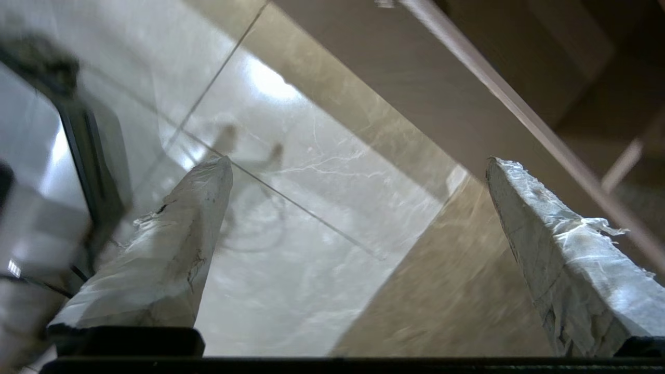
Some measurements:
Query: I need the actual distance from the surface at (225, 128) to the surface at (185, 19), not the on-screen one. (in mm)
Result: 198mm
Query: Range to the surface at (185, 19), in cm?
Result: 58.7cm
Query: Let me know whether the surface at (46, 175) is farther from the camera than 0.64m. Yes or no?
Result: no
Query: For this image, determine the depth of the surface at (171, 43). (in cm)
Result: 59.2cm
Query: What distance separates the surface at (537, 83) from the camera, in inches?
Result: 18.6in
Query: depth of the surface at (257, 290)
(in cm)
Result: 74.8cm
